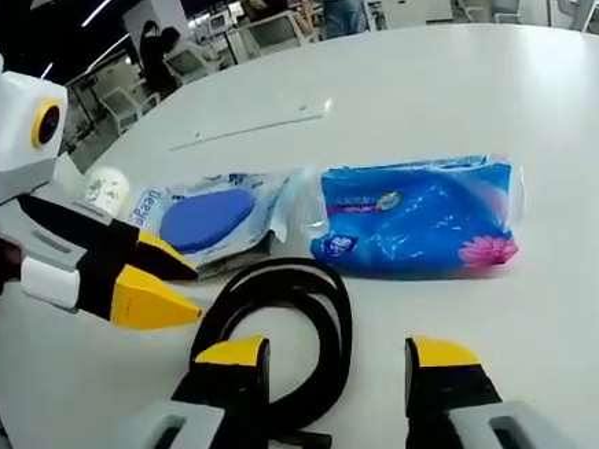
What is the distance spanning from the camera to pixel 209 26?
2.84 meters

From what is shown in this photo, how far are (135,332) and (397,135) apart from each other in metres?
0.31

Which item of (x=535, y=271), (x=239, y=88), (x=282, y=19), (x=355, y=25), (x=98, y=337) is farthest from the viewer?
(x=355, y=25)

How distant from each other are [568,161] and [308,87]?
1.365ft

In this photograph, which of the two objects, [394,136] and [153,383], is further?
[394,136]

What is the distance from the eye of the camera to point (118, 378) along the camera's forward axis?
6.94 inches

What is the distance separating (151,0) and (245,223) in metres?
5.94

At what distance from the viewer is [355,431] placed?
0.11m

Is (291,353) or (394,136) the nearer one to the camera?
(291,353)

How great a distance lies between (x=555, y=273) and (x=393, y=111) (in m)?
0.26

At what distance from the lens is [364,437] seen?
11.1 cm

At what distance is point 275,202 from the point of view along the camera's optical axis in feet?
0.70

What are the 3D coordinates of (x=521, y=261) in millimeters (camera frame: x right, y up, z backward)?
(135, -25, -140)

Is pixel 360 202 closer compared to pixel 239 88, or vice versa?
pixel 360 202

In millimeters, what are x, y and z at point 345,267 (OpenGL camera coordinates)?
(28, -27, -178)

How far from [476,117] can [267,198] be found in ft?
0.78

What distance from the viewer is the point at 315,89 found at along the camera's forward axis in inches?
17.49

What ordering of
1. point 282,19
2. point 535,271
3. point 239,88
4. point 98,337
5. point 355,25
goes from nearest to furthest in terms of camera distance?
point 535,271 → point 98,337 → point 239,88 → point 282,19 → point 355,25

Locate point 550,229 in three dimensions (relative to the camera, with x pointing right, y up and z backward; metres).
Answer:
(0.169, -0.007, -0.143)

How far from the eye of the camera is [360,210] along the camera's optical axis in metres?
0.19

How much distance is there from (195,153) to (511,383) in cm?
45.6

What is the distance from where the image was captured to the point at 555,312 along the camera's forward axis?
0.11 m

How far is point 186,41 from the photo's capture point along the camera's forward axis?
2.21 m
